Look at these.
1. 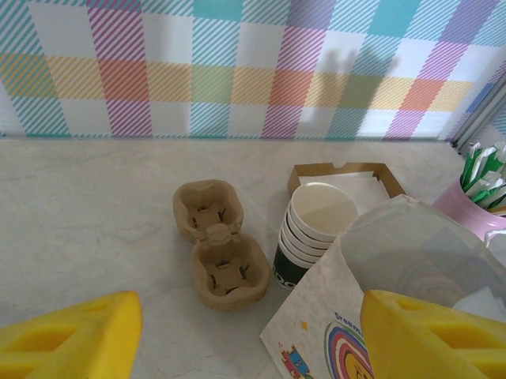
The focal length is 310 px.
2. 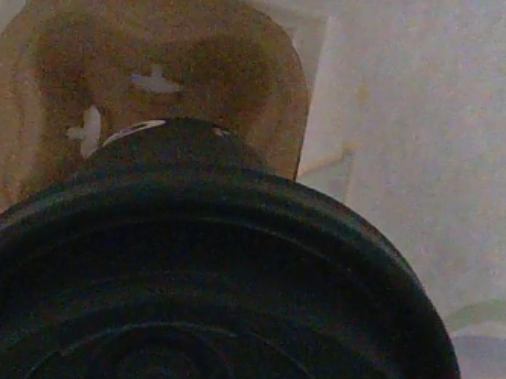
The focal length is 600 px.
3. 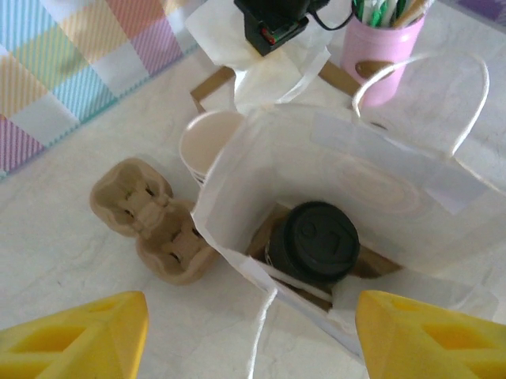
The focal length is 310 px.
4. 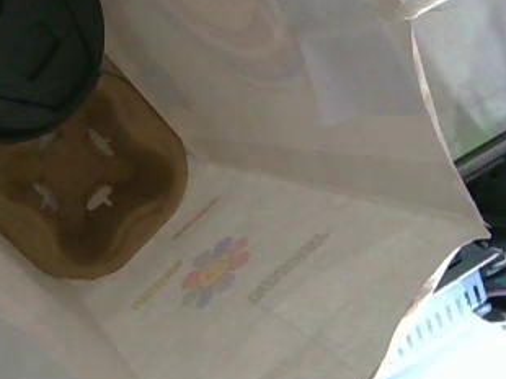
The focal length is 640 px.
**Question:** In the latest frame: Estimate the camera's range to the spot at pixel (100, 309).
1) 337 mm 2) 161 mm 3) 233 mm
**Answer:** 1)

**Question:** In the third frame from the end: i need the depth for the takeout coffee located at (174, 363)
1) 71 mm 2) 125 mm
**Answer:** 1)

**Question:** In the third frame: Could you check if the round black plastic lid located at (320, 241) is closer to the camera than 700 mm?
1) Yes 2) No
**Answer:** 1)

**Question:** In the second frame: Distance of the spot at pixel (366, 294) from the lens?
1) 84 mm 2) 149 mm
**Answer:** 1)

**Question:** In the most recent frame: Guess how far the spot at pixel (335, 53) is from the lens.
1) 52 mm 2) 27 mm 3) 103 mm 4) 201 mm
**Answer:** 4)

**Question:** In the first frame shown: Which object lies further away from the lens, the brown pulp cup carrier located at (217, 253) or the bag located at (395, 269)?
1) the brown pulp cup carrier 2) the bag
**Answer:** 1)

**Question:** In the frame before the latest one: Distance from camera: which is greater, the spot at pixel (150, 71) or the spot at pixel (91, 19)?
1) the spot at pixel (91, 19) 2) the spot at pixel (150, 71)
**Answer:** 2)

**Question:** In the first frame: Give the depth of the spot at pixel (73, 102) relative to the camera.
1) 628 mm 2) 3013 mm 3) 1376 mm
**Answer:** 1)

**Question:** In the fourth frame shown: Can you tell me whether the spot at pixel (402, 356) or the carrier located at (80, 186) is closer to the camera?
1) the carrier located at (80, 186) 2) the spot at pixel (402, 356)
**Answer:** 1)

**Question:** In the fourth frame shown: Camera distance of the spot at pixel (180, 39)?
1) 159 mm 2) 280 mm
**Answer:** 2)

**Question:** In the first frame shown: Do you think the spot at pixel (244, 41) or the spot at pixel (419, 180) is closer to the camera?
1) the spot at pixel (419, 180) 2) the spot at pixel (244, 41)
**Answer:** 2)

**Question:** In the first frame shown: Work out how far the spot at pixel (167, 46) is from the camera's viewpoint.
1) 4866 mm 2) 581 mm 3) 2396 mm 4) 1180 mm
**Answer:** 2)

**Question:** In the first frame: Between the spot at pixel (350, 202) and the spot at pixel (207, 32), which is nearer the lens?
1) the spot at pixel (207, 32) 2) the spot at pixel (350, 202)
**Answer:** 2)

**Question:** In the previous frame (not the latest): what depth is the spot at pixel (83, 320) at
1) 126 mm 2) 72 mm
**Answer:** 2)

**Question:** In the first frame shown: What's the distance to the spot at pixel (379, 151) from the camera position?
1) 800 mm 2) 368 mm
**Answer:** 1)

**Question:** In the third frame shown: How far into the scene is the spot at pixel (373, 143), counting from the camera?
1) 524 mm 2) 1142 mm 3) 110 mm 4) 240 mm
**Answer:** 4)

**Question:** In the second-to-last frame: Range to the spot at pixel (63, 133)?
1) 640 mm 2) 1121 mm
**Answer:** 1)

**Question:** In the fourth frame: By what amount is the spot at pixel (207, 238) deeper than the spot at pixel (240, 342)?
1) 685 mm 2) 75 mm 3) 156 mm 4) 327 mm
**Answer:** 2)

